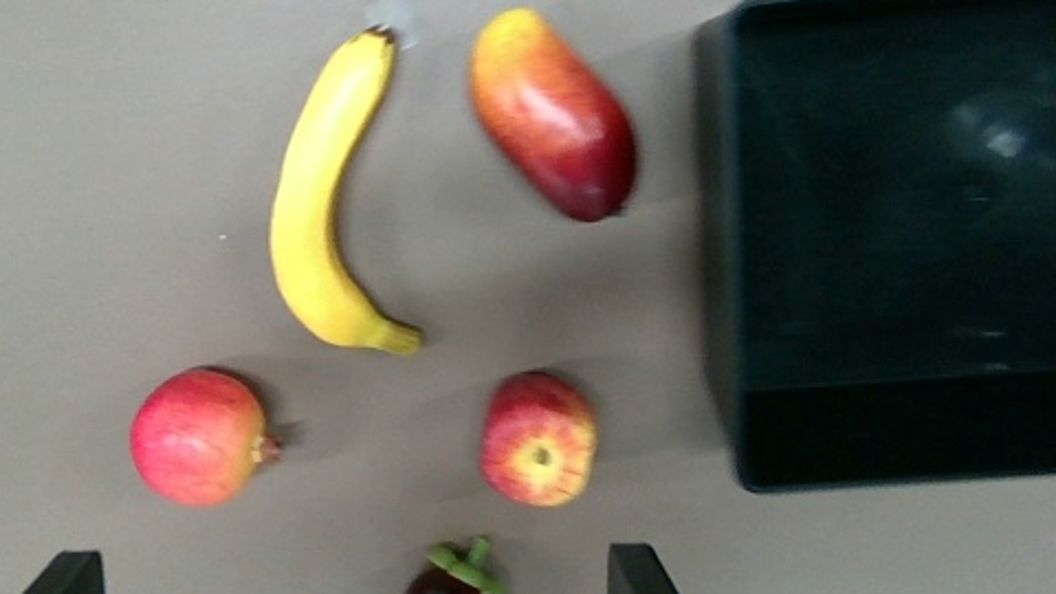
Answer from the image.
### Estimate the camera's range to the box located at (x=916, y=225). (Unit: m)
~0.484 meters

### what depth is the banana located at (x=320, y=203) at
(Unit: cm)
~46.9 centimeters

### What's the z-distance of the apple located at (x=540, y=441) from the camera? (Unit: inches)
~18.6 inches

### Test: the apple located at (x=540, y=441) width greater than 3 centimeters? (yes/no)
yes

